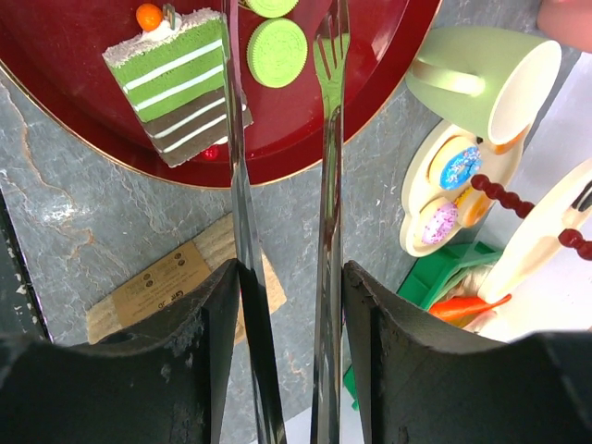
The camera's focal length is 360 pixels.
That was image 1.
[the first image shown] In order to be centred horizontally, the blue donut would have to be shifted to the left.
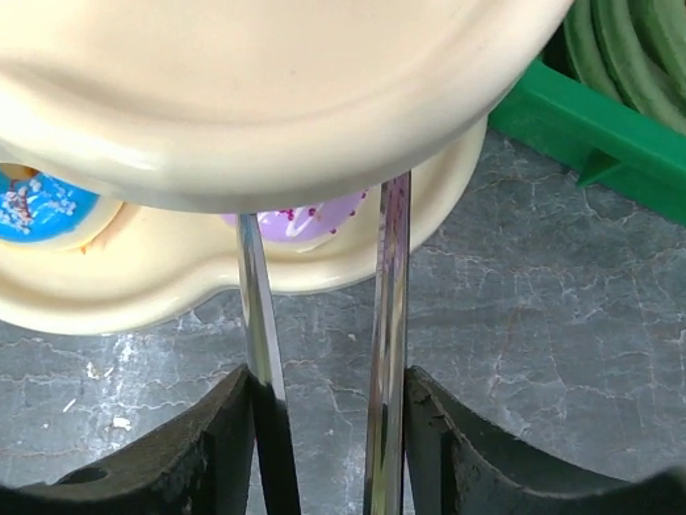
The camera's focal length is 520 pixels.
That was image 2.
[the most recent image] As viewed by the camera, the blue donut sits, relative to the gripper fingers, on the left.
